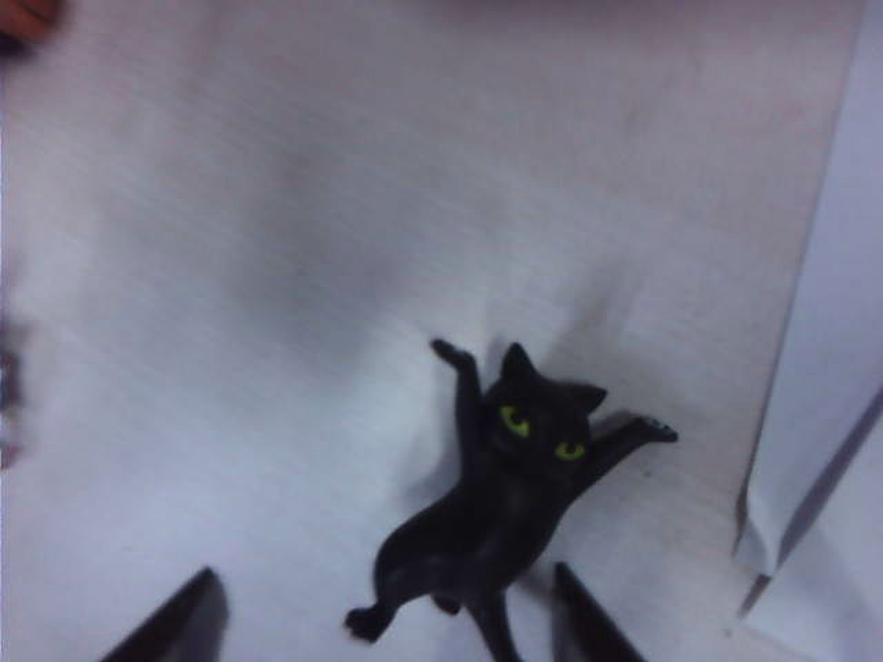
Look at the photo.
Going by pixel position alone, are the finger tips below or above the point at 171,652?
Above
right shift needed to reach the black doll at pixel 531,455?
Yes
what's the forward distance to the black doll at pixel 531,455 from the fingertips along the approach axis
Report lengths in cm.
1.3 cm
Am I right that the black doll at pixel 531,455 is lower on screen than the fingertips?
No
